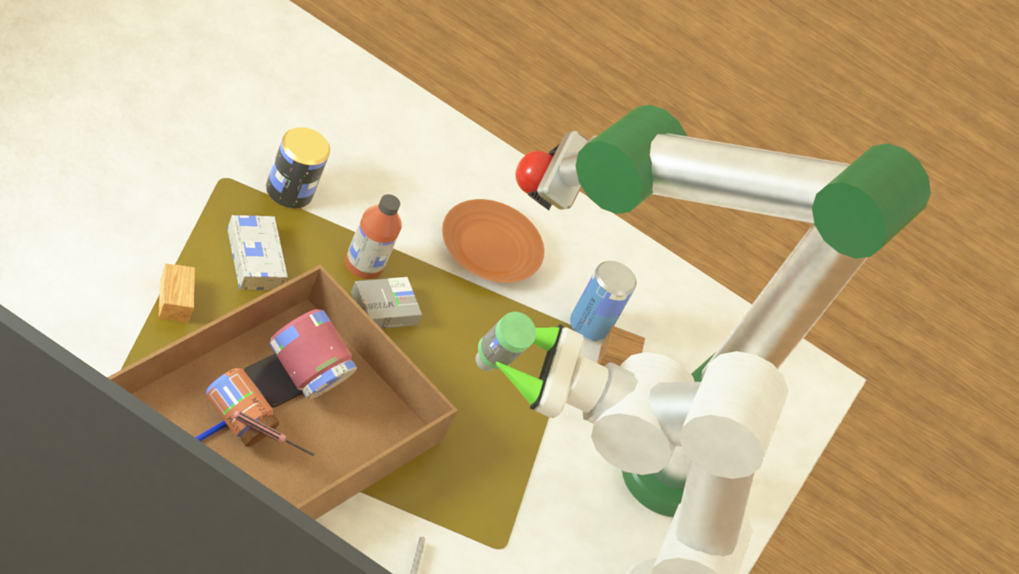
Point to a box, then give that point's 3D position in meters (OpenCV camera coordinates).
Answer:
(257, 252), at (-0.367, -0.050, 3.339)

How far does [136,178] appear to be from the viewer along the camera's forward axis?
11.152 feet

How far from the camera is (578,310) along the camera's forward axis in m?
3.46

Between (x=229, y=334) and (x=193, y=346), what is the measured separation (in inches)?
2.96

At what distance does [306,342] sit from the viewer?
317.3cm

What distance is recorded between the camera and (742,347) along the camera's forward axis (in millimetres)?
3082

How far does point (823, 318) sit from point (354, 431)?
1.77m

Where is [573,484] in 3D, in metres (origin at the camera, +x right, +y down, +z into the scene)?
(0.092, 0.284, 3.300)

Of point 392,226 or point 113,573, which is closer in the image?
point 113,573

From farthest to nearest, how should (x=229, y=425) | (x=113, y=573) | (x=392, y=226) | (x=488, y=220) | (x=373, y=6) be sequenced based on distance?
(x=373, y=6)
(x=488, y=220)
(x=392, y=226)
(x=229, y=425)
(x=113, y=573)

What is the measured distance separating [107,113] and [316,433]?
2.065 feet

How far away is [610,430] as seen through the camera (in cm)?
296.3

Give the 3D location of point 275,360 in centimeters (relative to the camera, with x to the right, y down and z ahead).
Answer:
(-33.1, 10.5, 325.2)

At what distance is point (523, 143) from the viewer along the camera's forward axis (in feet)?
15.76

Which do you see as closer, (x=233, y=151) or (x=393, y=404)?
(x=393, y=404)

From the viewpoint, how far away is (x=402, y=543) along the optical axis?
3140mm

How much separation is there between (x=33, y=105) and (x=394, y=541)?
2.882 ft

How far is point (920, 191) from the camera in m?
2.87
